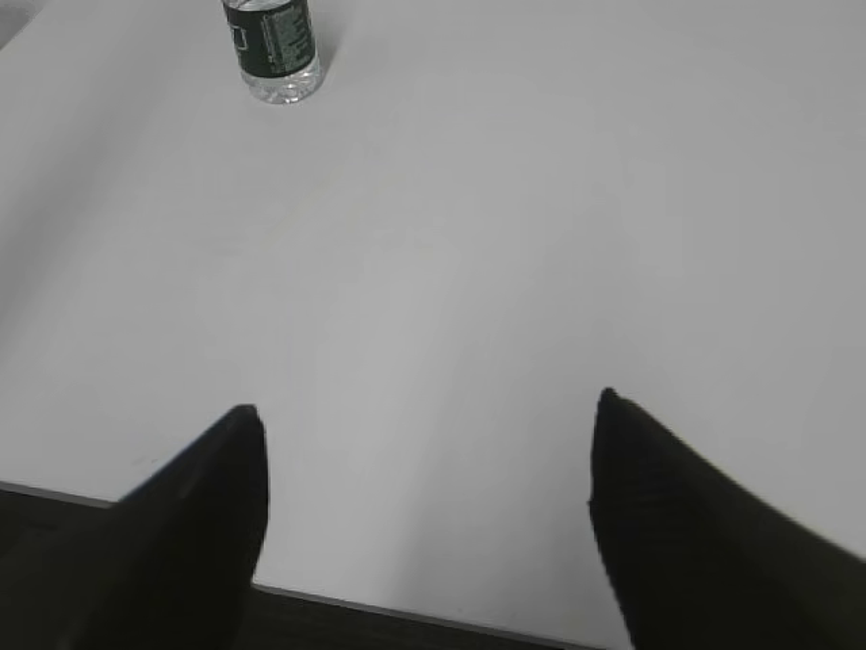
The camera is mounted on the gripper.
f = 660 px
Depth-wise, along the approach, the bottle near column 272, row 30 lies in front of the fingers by 41 centimeters.
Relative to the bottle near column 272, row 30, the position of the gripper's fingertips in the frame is lower.
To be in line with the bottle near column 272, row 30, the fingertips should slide 10 centimeters left.
